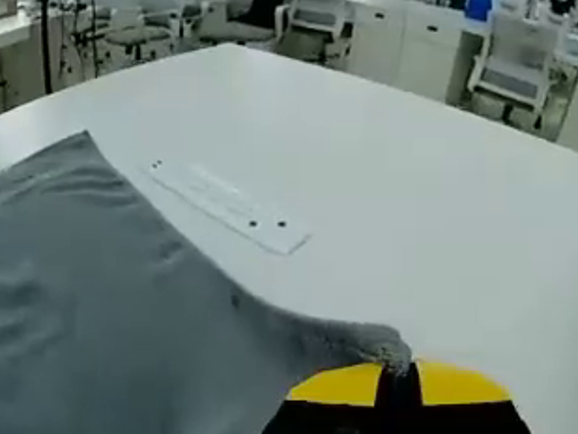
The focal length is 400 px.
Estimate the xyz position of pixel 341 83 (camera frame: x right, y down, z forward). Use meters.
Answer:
(0.118, -0.320, 0.907)

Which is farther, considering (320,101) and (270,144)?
(320,101)

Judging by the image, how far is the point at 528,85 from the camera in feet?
6.418

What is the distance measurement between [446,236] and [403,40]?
2.332 m

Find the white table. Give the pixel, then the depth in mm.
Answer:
(384, 199), 516 mm

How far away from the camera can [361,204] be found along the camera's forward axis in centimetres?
50.5

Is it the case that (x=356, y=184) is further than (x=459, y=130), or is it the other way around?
(x=459, y=130)

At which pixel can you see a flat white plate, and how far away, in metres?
(229, 202), 0.495 metres

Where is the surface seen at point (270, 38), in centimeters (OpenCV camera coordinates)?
(-16.9, -117.0, 245.4)

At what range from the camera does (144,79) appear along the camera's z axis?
2.879 ft

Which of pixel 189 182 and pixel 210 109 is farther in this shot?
pixel 210 109

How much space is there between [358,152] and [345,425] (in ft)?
1.862

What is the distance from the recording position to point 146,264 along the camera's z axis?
40.2cm

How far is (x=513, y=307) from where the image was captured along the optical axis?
360 mm

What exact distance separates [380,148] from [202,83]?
0.459m

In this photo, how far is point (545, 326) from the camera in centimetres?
33.6

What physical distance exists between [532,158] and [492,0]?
2.623 meters

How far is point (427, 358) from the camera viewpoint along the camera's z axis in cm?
32.0

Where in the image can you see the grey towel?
[49,313]

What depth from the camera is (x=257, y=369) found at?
12.31 inches
